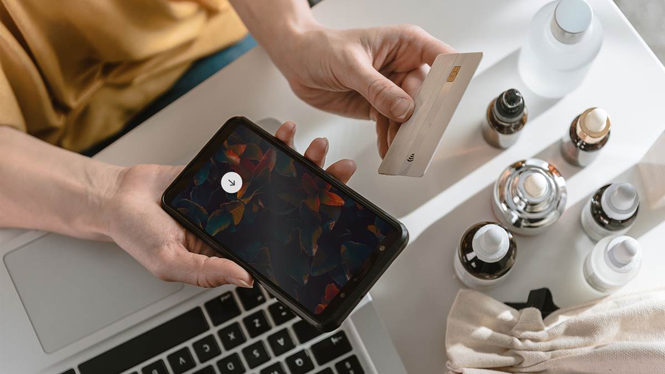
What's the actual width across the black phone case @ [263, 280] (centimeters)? Around 8.4 centimeters.
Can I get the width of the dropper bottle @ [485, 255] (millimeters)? Around 39 millimeters.
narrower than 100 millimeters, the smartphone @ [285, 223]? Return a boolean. True
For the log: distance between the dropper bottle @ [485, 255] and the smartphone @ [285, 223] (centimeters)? Around 13.3 centimeters.
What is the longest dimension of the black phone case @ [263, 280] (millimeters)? Around 143 millimeters.
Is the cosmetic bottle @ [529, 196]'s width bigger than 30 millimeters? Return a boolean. True
